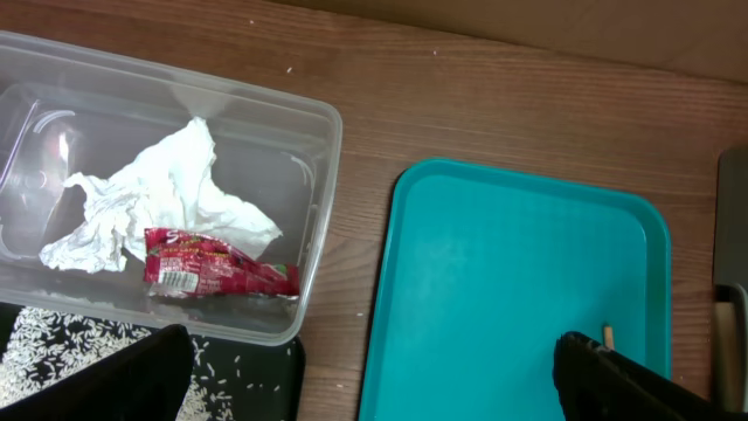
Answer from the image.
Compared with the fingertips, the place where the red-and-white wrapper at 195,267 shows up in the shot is higher.
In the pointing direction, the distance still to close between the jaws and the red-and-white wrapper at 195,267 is 20.1 centimeters.
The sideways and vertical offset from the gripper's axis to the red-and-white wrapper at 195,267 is 15.5 centimeters left and 11.5 centimeters down.
